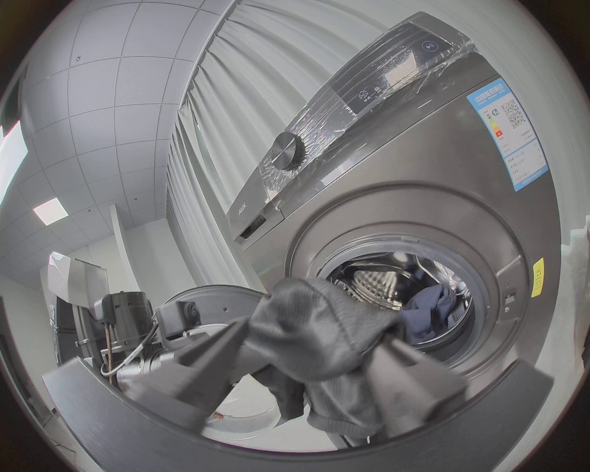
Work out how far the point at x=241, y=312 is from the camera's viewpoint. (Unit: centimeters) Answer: 31.3 centimeters
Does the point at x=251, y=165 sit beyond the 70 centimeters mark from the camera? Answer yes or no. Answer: Yes
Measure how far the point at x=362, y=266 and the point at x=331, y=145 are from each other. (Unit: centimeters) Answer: 48.3 centimeters
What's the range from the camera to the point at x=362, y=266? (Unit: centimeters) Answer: 55.9 centimeters
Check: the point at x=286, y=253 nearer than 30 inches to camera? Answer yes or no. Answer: Yes
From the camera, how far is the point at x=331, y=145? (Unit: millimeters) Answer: 181 millimeters
